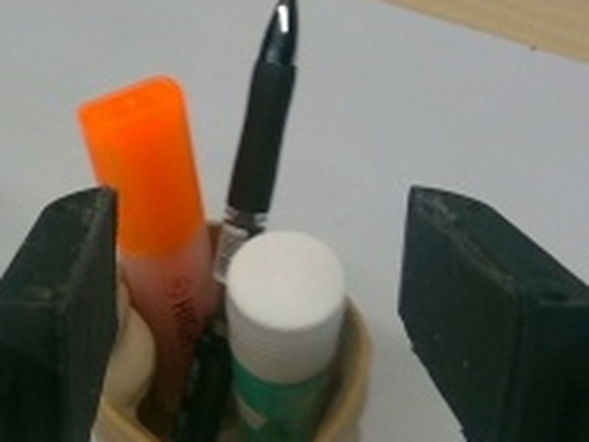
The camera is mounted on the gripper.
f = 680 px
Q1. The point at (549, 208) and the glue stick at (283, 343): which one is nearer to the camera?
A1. The glue stick at (283, 343)

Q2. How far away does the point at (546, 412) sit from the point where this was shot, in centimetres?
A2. 8cm

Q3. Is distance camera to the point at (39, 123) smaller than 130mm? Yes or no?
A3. No

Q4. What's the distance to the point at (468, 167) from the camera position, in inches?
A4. 12in

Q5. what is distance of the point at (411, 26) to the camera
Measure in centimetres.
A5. 37cm

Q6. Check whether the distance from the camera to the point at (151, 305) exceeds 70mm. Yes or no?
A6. Yes

